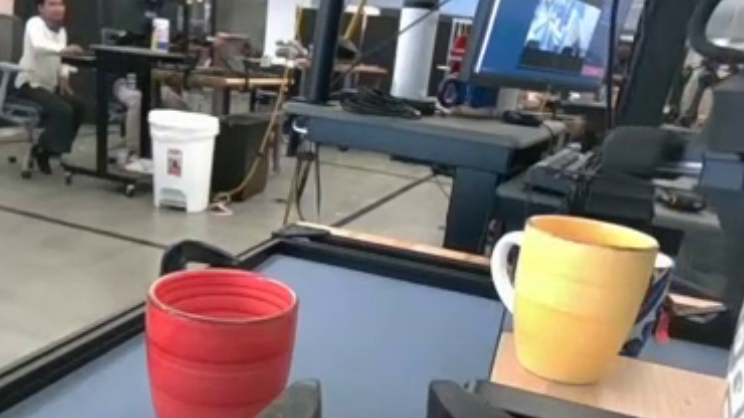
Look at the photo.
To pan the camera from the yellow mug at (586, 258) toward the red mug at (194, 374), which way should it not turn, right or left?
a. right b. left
a
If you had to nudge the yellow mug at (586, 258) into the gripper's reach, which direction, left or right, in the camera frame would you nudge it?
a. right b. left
b
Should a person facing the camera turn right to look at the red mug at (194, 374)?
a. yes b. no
a
